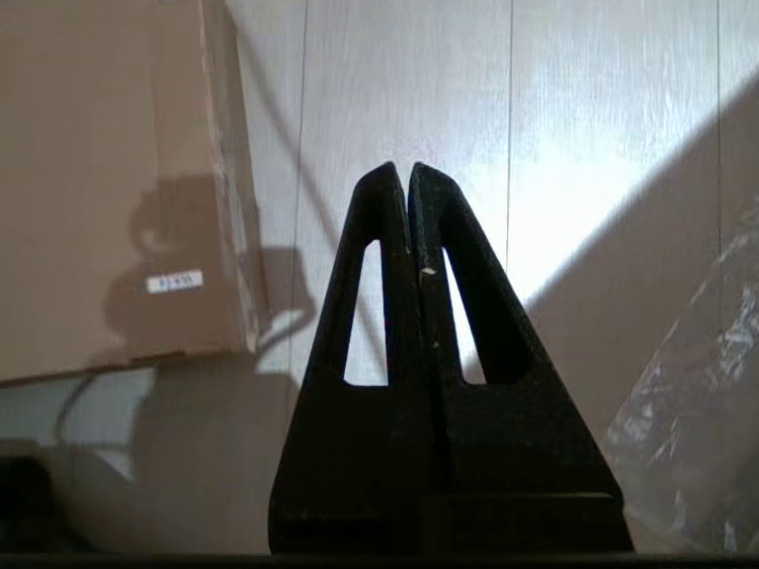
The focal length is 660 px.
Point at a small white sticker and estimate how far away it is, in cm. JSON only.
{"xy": [174, 281], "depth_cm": 46.7}
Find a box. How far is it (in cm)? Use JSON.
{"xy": [26, 216], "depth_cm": 48.4}
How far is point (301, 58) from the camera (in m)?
0.629
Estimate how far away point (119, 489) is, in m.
0.602
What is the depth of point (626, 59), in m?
0.613
